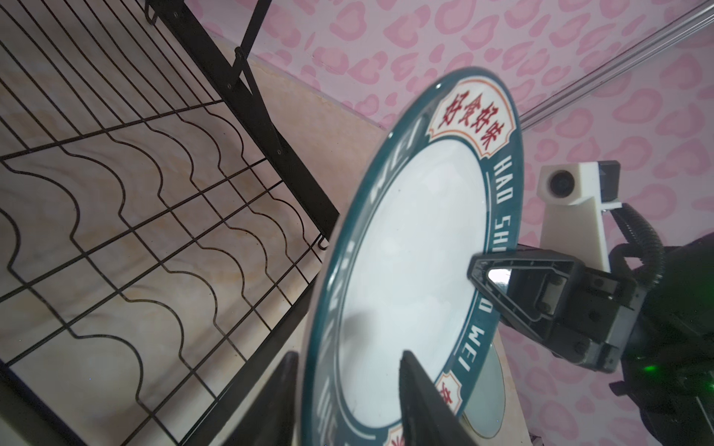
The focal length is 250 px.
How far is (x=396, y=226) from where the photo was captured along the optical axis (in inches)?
4.59

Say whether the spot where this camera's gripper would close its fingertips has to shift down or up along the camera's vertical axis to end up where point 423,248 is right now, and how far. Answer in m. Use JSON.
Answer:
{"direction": "up", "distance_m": 0.037}

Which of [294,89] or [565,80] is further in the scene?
[565,80]

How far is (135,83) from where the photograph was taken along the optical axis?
0.892 ft

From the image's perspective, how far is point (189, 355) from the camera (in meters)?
0.224

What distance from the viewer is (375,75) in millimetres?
529

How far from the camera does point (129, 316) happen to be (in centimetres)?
20.7

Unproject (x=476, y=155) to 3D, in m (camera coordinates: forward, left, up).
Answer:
(0.143, -0.074, 0.036)

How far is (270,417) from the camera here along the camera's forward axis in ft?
0.207

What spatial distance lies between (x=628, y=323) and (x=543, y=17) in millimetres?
554

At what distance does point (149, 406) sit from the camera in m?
0.198

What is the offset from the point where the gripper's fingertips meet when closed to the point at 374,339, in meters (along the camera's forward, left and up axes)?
(0.028, -0.014, -0.003)

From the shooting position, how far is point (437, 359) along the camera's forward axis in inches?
6.96

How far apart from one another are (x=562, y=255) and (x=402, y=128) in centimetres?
19.8

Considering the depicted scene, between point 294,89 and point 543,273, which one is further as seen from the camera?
point 294,89

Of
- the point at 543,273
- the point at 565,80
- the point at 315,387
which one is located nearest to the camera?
the point at 315,387

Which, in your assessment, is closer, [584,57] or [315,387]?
[315,387]

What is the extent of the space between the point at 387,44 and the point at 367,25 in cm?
5.4

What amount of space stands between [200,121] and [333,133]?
0.819ft

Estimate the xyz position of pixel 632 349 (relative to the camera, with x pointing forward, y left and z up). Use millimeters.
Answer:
(213, -244, -102)

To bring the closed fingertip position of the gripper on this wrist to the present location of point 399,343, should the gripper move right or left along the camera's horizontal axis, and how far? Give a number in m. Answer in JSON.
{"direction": "right", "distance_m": 0.030}

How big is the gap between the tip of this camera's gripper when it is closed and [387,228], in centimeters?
5.5

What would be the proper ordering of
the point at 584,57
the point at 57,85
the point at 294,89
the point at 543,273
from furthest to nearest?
the point at 584,57 > the point at 294,89 > the point at 57,85 > the point at 543,273

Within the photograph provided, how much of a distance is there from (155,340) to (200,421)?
3.00 inches

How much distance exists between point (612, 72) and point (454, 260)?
2.476 ft

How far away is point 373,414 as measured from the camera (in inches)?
4.95

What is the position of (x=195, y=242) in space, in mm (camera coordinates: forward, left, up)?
(256, 156, -19)
